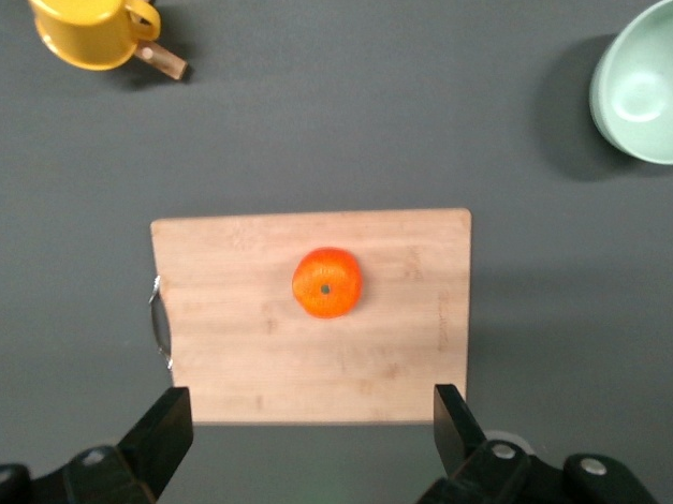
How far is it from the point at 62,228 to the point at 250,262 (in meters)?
0.213

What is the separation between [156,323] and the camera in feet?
1.552

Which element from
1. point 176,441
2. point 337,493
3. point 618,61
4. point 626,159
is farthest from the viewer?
point 337,493

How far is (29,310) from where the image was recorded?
1.574ft

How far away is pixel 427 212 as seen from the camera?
1.370 ft

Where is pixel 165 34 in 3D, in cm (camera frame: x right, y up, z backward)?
(-16.7, 21.3, -40.8)

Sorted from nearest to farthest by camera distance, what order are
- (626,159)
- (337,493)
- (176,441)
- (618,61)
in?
(176,441) → (618,61) → (626,159) → (337,493)

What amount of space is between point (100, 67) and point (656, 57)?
1.644ft

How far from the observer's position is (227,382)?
47.6 centimetres

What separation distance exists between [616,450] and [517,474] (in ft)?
1.662

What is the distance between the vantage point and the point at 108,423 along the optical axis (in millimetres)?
506

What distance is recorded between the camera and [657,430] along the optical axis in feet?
1.528

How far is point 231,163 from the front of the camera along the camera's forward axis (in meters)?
0.431

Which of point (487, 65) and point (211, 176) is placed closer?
point (487, 65)

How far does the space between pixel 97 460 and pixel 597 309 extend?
47.8cm

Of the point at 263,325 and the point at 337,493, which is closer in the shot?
the point at 263,325

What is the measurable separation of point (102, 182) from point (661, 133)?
0.559 meters

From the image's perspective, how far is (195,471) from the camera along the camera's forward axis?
51.4 centimetres

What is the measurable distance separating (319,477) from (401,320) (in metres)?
0.232

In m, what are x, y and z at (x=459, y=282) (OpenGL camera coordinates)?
(0.128, -0.032, -0.431)

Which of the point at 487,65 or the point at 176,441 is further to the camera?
the point at 487,65

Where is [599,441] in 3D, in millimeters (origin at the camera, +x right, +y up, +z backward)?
(305, -220, -473)

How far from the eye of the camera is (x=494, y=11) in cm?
38.6
